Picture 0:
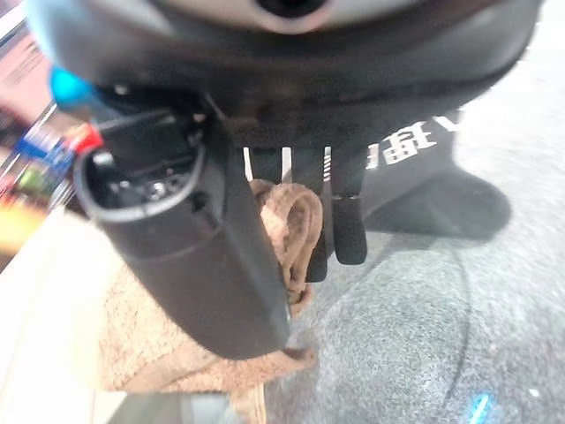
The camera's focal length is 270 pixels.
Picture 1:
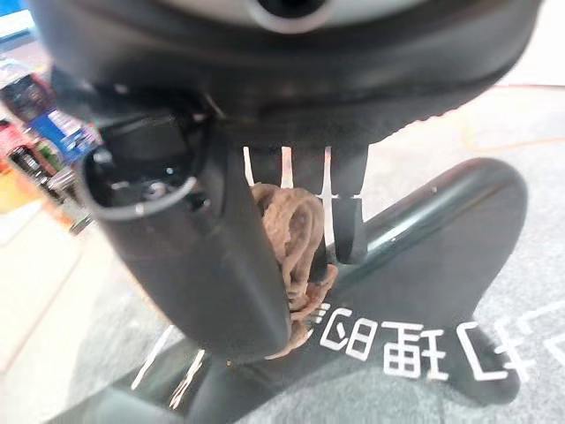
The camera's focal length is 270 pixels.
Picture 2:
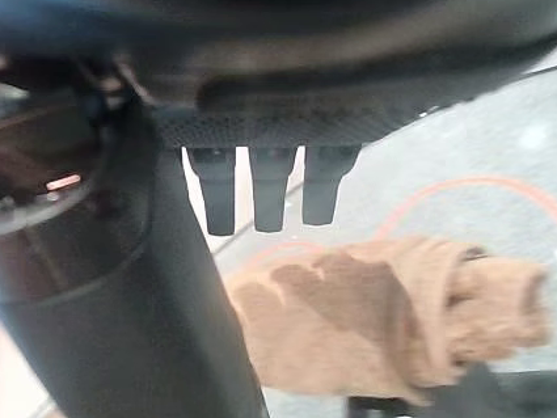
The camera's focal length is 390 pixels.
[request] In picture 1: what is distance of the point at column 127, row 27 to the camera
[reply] 4.2 centimetres
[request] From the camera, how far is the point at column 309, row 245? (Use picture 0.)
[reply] 10.3 centimetres
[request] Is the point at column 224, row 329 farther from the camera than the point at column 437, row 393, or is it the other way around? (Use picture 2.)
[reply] the point at column 437, row 393
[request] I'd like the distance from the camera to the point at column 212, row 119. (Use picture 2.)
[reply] 6.2 centimetres
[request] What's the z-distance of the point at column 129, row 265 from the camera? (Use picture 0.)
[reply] 6.4 centimetres
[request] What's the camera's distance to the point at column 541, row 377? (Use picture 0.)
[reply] 31.0 centimetres
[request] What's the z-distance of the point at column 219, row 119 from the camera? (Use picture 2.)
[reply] 6.2 centimetres
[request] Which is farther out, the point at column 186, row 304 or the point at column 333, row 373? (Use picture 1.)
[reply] the point at column 333, row 373
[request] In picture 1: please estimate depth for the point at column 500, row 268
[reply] 14.1 centimetres
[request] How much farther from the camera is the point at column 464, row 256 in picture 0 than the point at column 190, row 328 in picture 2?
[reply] 34.3 centimetres
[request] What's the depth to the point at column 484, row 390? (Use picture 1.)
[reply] 10.7 centimetres
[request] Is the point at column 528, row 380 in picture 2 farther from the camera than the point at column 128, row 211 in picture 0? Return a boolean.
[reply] true
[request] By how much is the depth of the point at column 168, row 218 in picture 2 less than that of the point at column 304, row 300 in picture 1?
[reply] 4.8 centimetres
